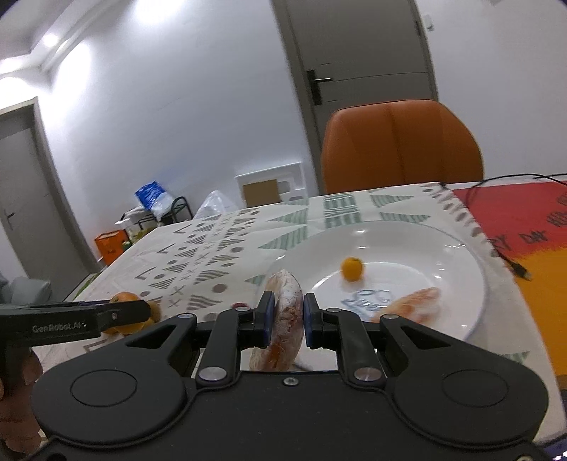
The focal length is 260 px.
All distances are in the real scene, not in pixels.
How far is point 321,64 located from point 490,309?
1621 millimetres

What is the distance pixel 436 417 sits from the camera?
0.04m

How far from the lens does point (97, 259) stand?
233.1cm

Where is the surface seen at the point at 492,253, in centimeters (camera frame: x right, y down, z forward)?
(21.7, 2.1, 22.4)

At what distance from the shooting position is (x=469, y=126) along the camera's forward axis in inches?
41.83

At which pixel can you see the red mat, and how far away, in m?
[514,213], 0.310 m

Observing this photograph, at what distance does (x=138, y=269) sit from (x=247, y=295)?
273mm

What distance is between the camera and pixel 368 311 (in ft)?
0.76

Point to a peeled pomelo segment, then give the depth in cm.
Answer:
[284, 319], 11.2 cm

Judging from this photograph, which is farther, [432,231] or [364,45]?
[364,45]

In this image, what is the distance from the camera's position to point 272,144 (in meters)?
1.67

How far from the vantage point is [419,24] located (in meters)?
1.10

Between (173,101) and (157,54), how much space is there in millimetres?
416

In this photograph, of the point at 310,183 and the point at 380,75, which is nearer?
the point at 380,75

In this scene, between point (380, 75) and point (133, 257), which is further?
point (380, 75)

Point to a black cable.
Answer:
[520, 270]

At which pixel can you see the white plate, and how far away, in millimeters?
(443, 245), 243 millimeters

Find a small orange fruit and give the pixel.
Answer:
(352,269)

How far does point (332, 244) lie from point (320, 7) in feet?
5.45

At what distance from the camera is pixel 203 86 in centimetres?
152.1

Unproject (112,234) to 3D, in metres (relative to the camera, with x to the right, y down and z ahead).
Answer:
(-1.703, 0.006, 2.107)

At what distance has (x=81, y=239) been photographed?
211.4cm
